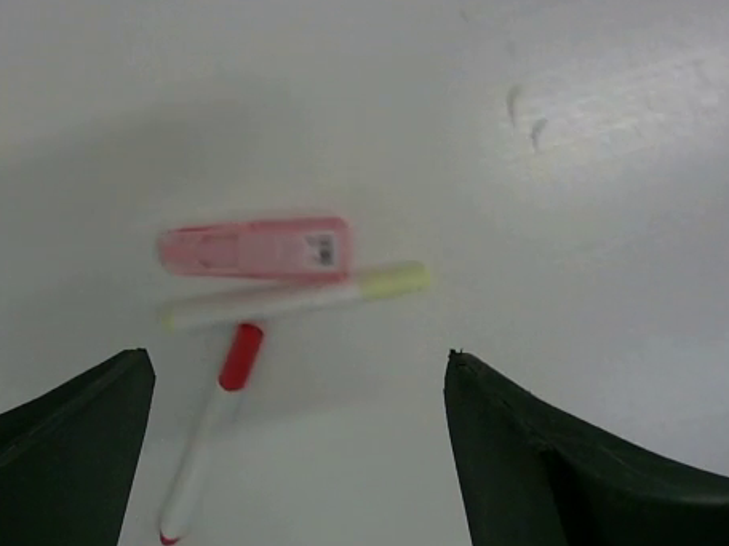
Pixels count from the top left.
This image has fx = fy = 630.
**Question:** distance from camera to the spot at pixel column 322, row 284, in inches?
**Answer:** 10.9 inches

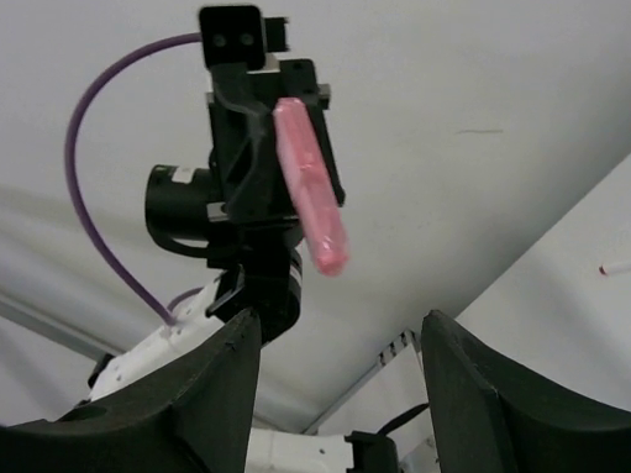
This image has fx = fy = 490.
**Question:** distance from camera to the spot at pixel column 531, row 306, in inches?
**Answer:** 26.8 inches

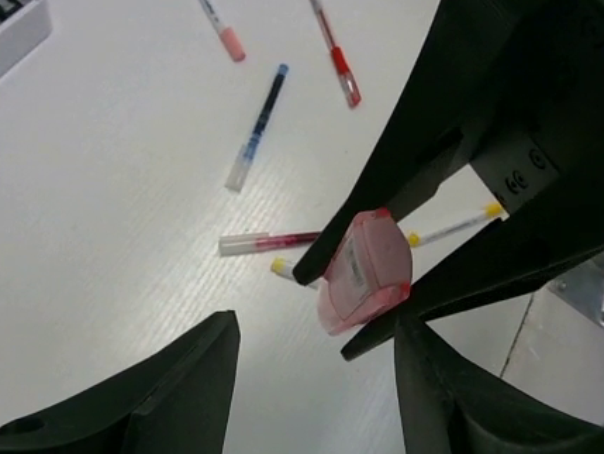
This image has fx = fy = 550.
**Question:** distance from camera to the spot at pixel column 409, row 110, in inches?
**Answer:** 6.1 inches

